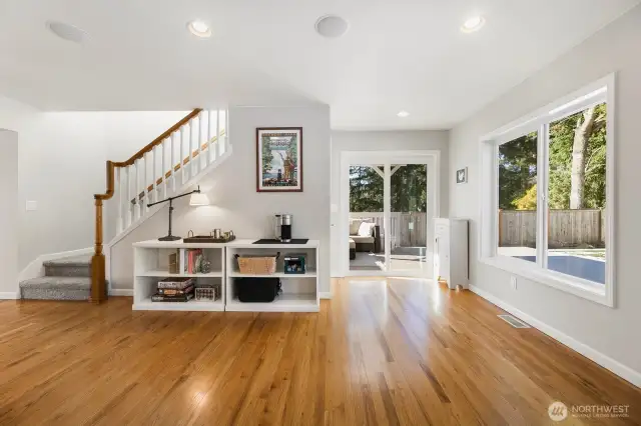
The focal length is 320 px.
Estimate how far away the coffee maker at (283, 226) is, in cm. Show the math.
Opposite edges: (283, 213), (283, 242)
Real size ≈ 33.6 cm
Size in the image = 242 − 213 = 29 px
Distance from the camera = focal length × real size ÷ size in the image = 320 × 33.6 ÷ 29 = 370.8 cm
